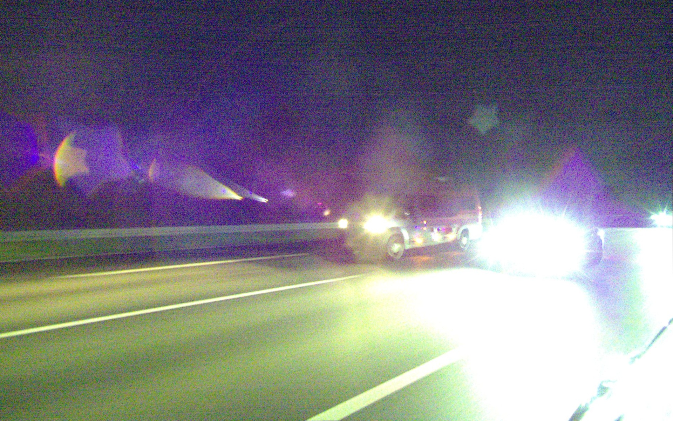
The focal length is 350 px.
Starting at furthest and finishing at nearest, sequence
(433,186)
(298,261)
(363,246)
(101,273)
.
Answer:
(433,186), (363,246), (298,261), (101,273)

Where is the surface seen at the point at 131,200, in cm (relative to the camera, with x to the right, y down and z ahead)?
(-925, -29, 1608)

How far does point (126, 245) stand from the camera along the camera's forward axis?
1264cm

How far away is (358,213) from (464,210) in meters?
4.11

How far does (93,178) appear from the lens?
64.1 feet

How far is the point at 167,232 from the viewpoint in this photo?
1368 cm

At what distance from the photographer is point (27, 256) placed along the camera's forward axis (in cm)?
1086

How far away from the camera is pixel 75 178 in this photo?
1972 cm

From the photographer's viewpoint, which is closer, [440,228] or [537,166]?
[440,228]

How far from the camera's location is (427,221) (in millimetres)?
11513

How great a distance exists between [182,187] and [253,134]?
830 centimetres

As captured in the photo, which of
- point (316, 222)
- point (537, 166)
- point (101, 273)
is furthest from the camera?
point (537, 166)

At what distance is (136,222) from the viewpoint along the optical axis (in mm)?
13818

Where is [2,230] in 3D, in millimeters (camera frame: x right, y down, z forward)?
(-10188, 705, 10759)

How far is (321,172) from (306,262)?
52.8ft

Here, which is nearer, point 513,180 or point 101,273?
point 101,273

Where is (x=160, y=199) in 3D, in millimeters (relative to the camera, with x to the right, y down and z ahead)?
(-7965, -332, 16105)

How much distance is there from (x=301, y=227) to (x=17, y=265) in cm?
1103

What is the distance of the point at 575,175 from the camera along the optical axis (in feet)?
174

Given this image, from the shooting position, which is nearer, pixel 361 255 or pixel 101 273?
pixel 101 273

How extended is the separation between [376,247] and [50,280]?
7883 millimetres

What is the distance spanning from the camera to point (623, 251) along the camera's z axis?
1254 cm

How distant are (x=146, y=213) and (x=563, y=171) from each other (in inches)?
1921
